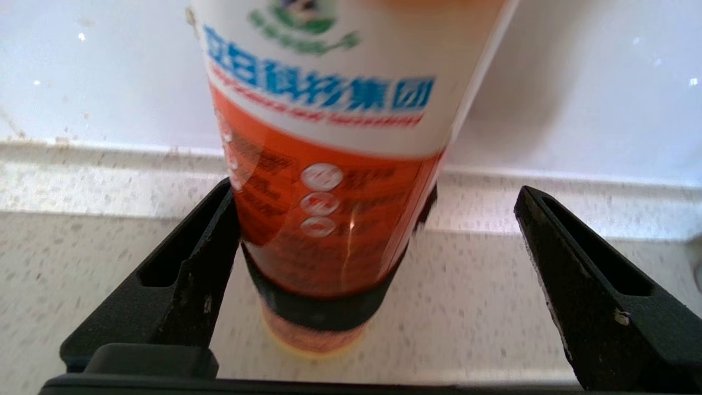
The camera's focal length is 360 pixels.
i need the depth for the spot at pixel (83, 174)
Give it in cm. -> 19.7cm
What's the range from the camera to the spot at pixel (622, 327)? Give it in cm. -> 7.1cm
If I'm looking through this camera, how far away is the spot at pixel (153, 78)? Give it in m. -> 0.160m
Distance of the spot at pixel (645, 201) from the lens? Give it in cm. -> 22.8cm
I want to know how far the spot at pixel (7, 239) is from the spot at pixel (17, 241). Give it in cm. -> 0.5cm
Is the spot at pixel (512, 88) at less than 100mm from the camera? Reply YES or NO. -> NO
